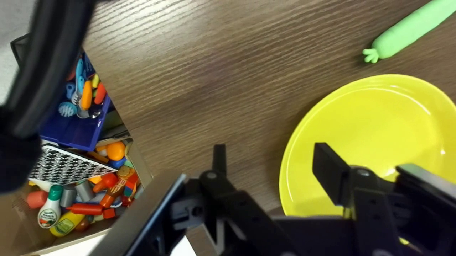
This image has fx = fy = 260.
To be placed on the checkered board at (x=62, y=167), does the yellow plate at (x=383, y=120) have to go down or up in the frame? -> Down.
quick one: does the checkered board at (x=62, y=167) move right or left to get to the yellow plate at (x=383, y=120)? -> Right.
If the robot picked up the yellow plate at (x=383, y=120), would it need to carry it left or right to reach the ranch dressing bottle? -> Left.
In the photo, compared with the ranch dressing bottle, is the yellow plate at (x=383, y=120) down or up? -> Up.
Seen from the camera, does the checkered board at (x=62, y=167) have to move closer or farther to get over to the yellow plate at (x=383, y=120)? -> Closer.
